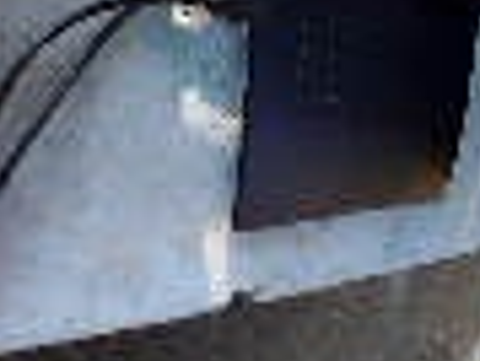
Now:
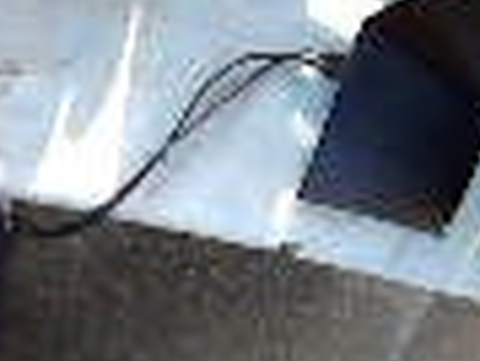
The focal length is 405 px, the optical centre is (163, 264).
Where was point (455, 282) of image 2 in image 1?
[459, 241]
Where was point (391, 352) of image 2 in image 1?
[387, 310]
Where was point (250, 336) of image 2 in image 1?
[232, 346]
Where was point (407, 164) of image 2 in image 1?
[384, 124]
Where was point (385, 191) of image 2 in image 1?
[361, 178]
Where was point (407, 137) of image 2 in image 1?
[376, 82]
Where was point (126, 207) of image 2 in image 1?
out of view
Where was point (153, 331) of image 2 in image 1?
out of view
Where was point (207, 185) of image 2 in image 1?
[73, 270]
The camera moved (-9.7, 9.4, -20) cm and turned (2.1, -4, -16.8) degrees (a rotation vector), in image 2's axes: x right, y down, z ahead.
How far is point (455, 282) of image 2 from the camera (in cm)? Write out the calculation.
Same point in image 1: (459, 241)
Lens distortion: too large to triangulate
Depth ~ 73.1 cm
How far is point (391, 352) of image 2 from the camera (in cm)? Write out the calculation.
Same point in image 1: (387, 310)
Lens distortion: too large to triangulate
Depth ~ 159.6 cm
